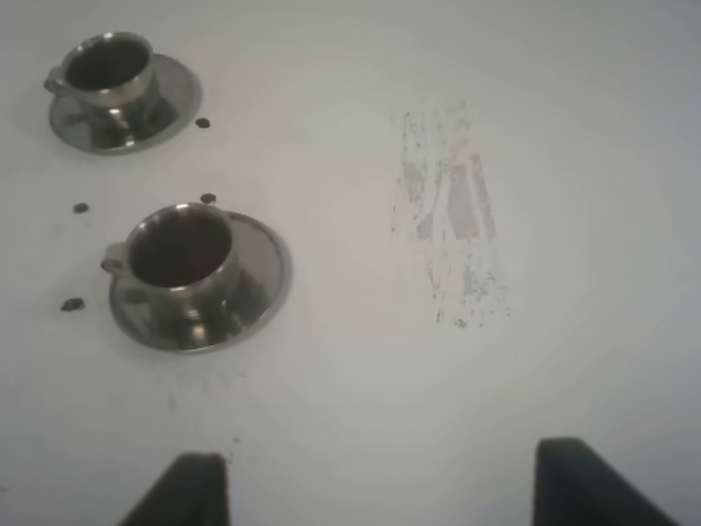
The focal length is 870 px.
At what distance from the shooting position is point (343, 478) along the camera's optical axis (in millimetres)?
390

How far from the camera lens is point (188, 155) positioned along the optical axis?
0.54 metres

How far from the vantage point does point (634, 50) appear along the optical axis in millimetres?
550

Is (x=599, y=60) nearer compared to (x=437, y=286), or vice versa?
(x=437, y=286)

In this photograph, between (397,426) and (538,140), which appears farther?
(538,140)

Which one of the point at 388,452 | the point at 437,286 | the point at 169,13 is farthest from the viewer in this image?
the point at 169,13

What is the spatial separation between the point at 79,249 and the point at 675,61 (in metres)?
0.37

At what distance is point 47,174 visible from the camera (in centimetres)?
54.7

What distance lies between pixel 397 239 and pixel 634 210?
12.5 centimetres

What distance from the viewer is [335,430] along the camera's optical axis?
40.6 centimetres

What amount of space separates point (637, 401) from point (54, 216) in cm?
34.1

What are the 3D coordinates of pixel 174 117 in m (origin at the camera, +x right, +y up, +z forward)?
(-0.113, 0.093, 0.561)

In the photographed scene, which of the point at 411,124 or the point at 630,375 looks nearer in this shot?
the point at 630,375

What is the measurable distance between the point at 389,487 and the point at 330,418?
45 millimetres

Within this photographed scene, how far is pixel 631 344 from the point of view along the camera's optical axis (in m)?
0.42

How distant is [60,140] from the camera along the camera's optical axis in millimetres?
566

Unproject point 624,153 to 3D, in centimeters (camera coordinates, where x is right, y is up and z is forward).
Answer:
(15.3, 6.1, 49.5)

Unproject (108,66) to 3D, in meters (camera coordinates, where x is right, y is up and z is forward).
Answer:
(-0.152, 0.124, 0.553)

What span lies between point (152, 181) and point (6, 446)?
181mm

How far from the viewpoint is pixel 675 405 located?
0.39m

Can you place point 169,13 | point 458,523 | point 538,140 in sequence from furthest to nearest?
point 169,13 → point 538,140 → point 458,523

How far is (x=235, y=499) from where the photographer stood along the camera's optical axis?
39.0 centimetres

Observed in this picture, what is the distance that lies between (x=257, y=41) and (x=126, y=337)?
0.25 metres
